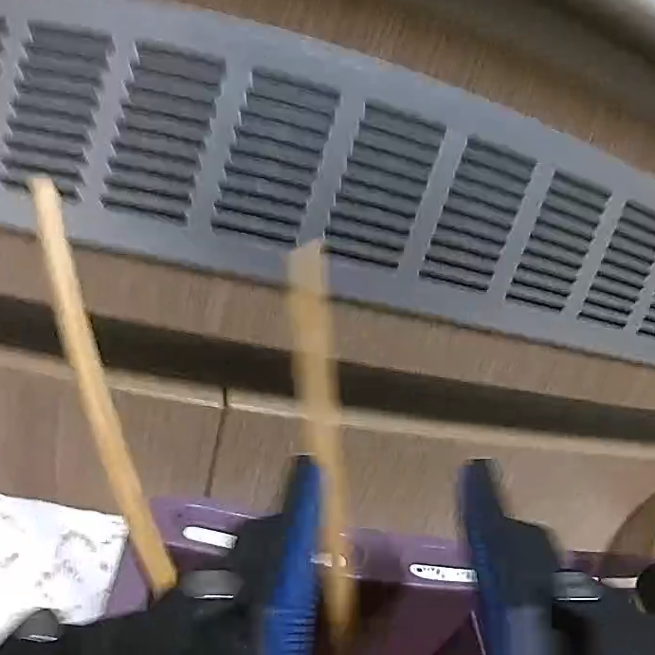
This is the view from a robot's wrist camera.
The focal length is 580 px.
The physical width of the vent grille located at (392, 154) comes out to 2.8 cm.
From the lens, the vent grille located at (392, 154) is about 18.8 cm away.
In the real world, the longest dimension of the vent grille located at (392, 154) is about 5.3 cm.
